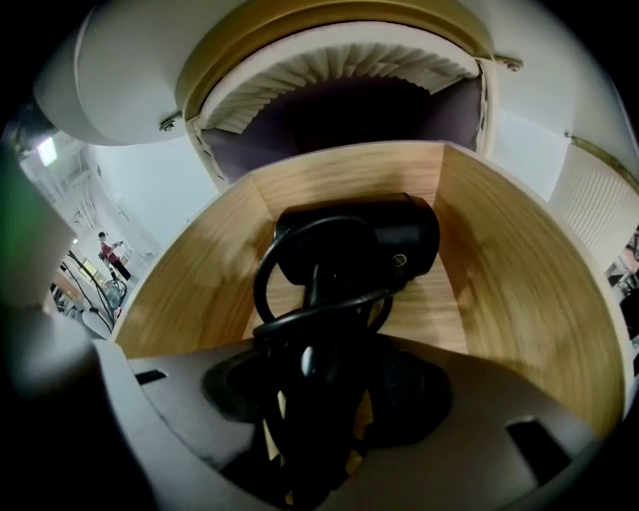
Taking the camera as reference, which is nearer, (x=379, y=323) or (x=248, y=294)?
(x=379, y=323)

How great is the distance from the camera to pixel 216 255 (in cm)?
10.7

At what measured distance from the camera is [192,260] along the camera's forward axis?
86 millimetres

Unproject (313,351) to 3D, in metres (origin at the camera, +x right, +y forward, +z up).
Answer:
(-0.005, 0.076, -0.052)

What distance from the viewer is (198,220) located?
0.09 metres

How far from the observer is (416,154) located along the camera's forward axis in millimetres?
107

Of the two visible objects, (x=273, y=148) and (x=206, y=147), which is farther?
(x=273, y=148)

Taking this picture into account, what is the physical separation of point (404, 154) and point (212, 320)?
218 mm

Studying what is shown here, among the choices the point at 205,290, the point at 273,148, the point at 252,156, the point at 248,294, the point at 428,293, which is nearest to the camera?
the point at 205,290

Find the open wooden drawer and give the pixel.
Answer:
(520, 299)

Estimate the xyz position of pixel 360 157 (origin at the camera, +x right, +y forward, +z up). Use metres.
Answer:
(0.036, 0.121, 0.094)

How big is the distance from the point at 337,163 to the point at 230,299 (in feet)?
0.52

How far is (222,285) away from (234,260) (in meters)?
0.03

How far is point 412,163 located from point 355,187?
6.0cm

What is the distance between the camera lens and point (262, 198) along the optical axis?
16.4 cm

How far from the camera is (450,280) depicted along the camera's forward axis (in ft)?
0.38

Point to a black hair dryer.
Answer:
(374, 245)

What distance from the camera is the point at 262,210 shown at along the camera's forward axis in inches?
6.47

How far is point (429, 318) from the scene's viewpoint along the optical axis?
0.339ft
